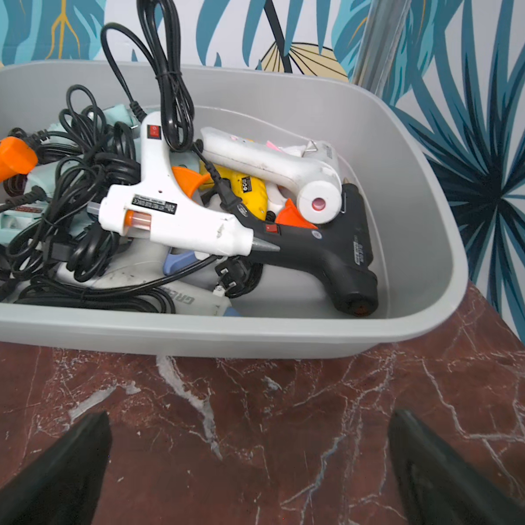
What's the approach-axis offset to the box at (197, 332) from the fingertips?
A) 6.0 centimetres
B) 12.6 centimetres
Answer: A
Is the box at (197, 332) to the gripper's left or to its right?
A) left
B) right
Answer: A
